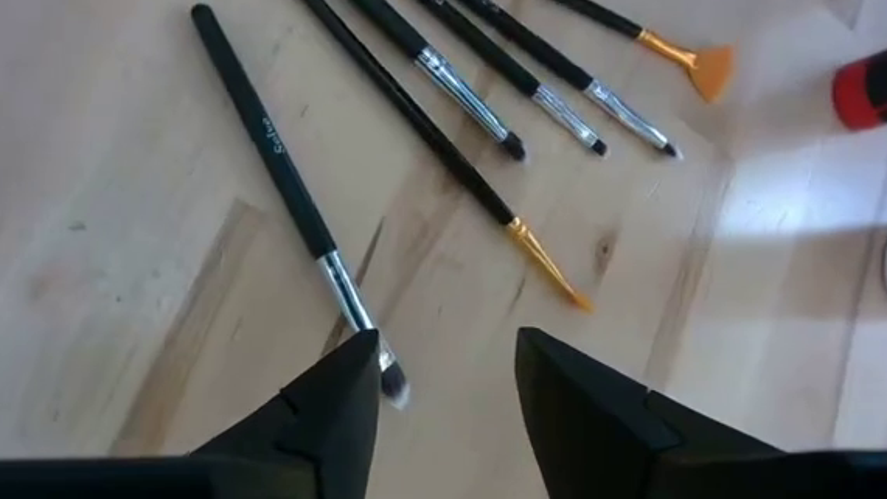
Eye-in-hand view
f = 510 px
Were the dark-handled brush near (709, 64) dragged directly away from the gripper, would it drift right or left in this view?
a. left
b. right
b
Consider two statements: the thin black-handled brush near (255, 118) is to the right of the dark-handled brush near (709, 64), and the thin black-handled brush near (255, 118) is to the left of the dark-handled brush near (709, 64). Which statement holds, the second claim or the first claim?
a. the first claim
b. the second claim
b
